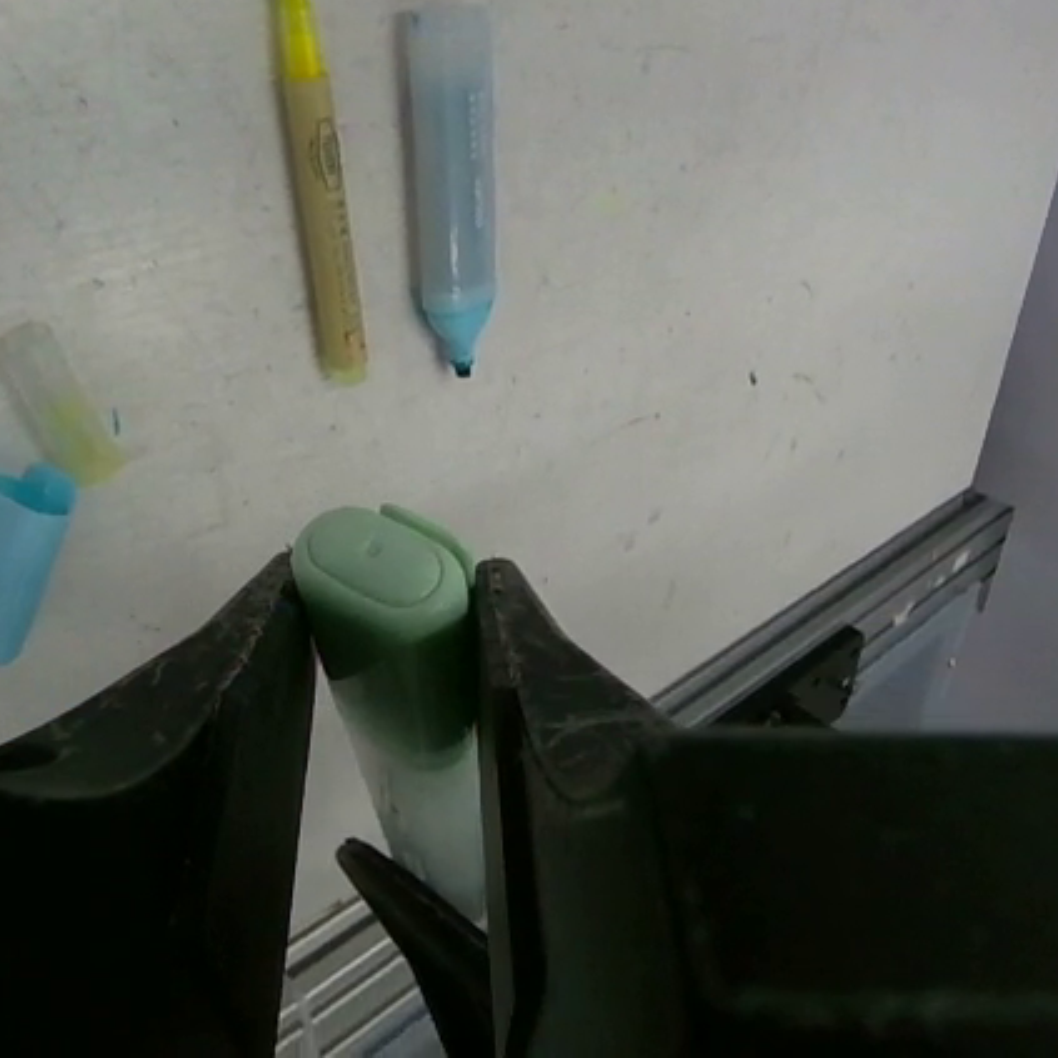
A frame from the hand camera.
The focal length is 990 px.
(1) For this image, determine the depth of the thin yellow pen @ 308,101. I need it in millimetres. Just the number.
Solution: 229
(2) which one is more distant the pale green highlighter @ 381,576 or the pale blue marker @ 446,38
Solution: pale blue marker
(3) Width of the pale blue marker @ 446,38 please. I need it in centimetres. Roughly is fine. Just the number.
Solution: 2
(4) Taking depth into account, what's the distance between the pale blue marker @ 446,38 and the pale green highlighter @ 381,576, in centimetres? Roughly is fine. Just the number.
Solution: 17
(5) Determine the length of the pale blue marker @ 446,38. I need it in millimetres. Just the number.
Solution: 99
